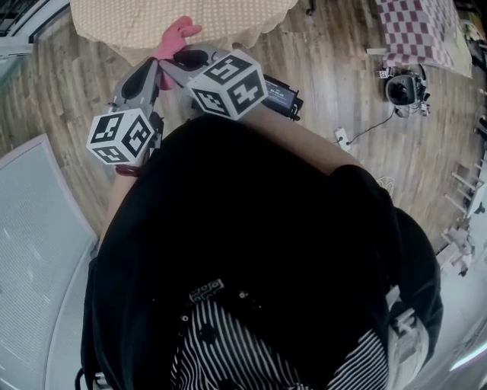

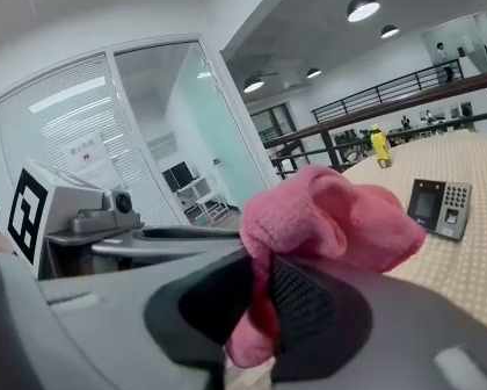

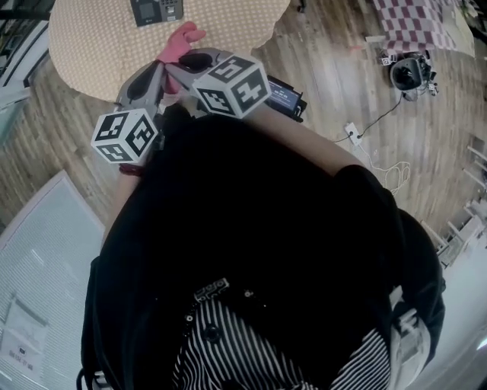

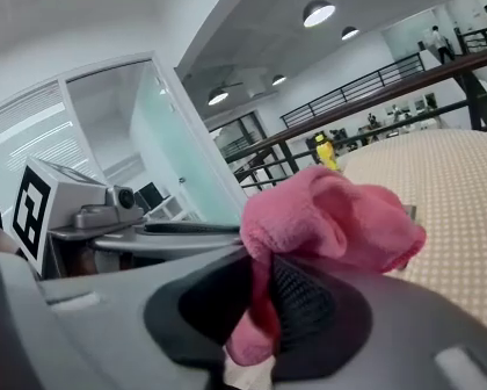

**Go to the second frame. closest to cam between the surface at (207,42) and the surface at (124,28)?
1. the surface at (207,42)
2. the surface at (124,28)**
2.

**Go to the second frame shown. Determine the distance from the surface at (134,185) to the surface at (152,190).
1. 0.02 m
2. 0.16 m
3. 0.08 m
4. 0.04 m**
2.

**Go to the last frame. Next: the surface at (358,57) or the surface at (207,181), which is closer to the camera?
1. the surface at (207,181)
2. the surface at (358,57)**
1.

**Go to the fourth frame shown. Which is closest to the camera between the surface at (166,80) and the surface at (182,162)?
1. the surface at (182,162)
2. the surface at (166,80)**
2.

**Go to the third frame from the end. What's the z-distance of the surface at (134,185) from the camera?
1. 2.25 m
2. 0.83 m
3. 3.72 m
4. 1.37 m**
4.

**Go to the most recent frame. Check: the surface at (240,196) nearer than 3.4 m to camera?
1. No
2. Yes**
2.

